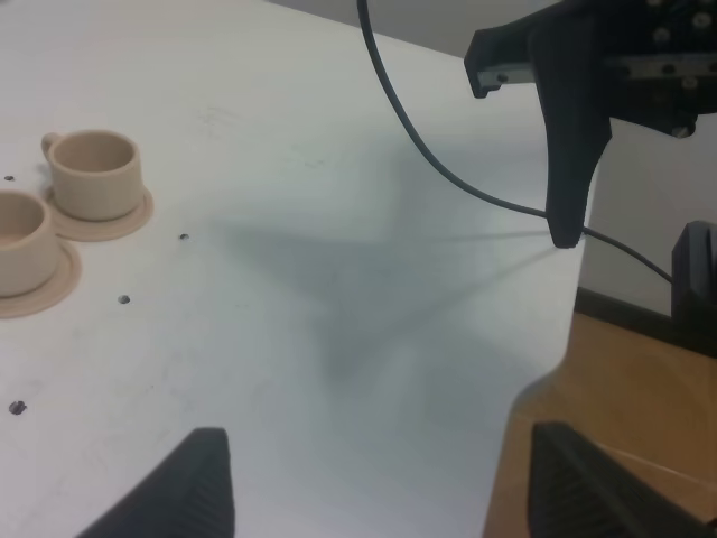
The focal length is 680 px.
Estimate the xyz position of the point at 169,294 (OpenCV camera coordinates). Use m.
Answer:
(-0.121, 0.018, 0.439)

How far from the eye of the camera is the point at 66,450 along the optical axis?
1.160 ft

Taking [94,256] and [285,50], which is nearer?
[94,256]

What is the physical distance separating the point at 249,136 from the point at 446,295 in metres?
0.236

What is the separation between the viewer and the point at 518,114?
0.676 metres

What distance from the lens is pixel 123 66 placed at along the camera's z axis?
2.142 ft

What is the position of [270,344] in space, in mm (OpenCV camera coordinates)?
(-54, 48, 418)

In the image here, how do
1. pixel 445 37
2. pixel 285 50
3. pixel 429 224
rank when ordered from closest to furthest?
pixel 429 224, pixel 285 50, pixel 445 37

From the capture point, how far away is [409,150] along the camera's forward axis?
0.598m

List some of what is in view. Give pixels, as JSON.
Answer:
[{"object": "black cable", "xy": [447, 172]}]

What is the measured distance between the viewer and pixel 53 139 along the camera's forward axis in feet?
1.584

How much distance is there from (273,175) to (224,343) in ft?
0.588

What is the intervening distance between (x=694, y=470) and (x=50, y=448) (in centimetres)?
133.3

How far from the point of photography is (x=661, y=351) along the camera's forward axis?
1562 millimetres

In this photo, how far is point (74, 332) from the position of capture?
0.408 m

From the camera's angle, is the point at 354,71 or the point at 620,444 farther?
the point at 620,444

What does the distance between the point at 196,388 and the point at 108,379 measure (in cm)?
4.9

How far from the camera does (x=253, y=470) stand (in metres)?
0.357
